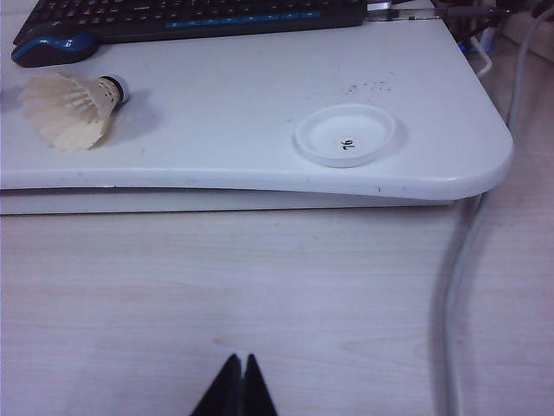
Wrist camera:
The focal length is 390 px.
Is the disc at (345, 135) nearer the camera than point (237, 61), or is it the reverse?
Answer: The disc at (345, 135)
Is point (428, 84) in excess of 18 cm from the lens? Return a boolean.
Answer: True
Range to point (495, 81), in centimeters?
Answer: 42.4 cm
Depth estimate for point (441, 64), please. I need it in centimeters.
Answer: 34.8 cm
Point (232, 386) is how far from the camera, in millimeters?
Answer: 84 mm
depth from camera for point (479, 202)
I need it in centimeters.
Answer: 28.5 cm
